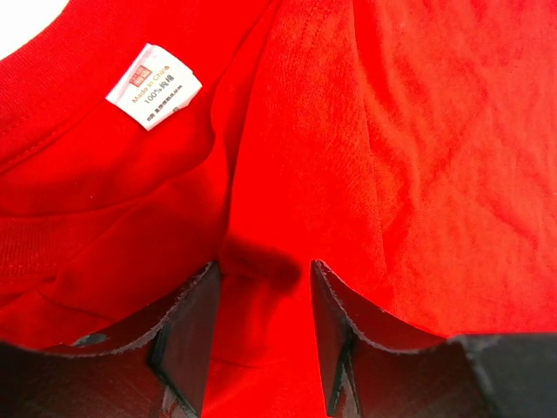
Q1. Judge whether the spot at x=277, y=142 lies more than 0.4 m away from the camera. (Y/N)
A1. N

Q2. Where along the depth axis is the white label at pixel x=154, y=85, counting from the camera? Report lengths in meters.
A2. The white label at pixel x=154, y=85 sits about 0.106 m away.

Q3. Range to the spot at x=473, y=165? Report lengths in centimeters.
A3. Approximately 23.2 cm.

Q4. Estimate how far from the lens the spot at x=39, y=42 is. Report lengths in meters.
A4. Estimated at 0.100 m.

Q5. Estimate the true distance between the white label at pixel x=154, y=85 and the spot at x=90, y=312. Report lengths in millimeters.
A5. About 84 mm, straight-line.

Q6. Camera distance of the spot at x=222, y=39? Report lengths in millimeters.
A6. About 128 mm.

